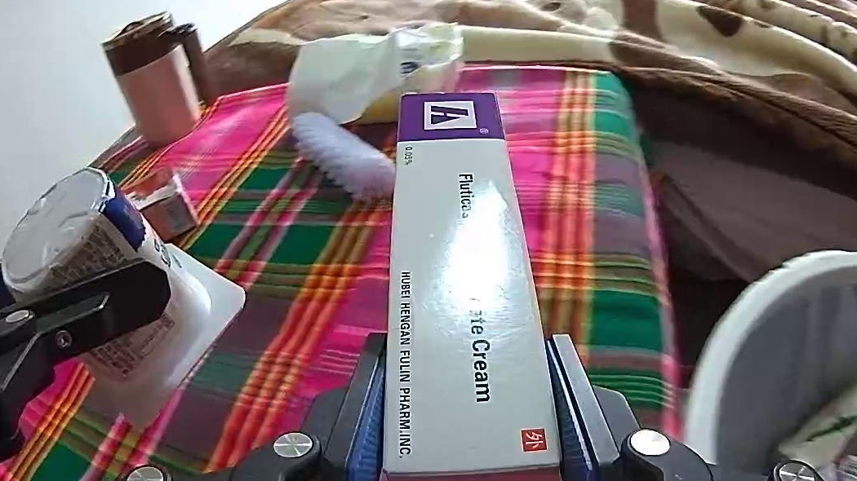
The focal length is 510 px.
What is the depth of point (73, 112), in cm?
105.2
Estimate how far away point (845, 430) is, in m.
0.208
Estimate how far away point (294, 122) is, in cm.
36.8
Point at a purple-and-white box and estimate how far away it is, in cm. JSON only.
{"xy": [472, 433], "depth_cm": 9.1}
